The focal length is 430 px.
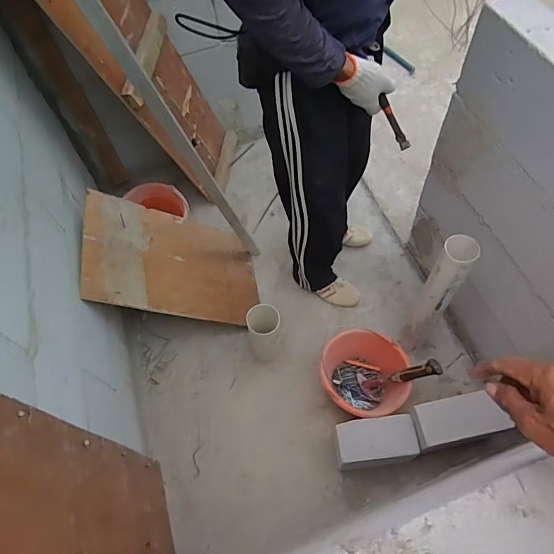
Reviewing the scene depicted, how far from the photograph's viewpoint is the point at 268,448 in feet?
4.10

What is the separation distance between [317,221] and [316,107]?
0.34 meters

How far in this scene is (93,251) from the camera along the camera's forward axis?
1183 millimetres

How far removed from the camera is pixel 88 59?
1123 millimetres

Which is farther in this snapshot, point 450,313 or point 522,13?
point 450,313

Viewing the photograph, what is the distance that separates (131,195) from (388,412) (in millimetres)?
1137

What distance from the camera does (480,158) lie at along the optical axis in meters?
1.04

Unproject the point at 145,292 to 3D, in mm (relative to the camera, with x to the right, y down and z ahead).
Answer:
(-370, 44, 1213)

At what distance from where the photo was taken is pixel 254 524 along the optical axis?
1151 millimetres

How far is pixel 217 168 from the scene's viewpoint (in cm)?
177.6

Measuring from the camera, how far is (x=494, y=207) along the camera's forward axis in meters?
1.04

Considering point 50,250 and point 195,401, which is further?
point 195,401

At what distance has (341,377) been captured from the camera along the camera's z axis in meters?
1.33

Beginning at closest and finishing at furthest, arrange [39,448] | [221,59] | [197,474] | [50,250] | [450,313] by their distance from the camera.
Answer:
[39,448], [50,250], [197,474], [450,313], [221,59]

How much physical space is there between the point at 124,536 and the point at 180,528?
361mm

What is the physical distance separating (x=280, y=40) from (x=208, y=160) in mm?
1081

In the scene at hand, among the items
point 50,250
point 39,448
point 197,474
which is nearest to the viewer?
point 39,448

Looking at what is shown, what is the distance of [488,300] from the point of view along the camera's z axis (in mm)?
1150

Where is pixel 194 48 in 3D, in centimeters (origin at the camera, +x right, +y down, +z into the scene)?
(-29.1, -80.3, 152.0)

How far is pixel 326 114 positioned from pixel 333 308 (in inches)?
29.18

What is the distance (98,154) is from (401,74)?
5.018 feet

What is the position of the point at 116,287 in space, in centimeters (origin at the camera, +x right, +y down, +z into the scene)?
(-42.9, 2.9, 115.4)

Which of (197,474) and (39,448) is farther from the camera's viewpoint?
(197,474)
